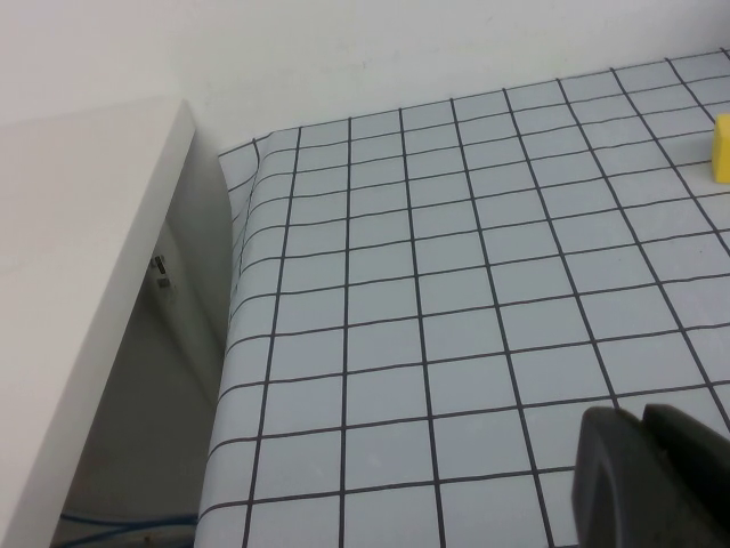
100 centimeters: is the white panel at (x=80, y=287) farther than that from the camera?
No
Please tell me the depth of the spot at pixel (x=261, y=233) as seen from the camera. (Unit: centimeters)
Approx. 53.9 centimeters
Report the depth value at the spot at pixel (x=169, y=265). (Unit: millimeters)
Approx. 644 millimeters
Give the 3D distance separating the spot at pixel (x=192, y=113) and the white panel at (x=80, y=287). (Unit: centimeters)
Approx. 25.4 centimeters
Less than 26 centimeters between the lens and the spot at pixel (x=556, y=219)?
No
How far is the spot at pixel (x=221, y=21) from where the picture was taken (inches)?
Approx. 23.2 inches
